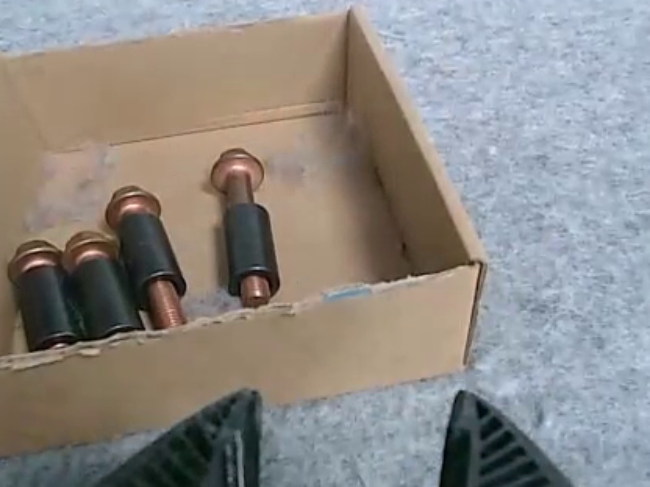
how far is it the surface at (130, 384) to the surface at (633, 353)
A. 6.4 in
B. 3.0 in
A.
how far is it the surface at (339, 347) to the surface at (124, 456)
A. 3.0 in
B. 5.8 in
A.
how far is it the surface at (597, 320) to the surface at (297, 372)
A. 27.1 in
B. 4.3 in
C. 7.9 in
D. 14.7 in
B.
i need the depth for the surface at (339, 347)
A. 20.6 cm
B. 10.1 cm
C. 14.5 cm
A.
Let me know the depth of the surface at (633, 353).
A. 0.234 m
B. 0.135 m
A.
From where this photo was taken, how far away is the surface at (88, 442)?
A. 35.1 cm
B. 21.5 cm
B.
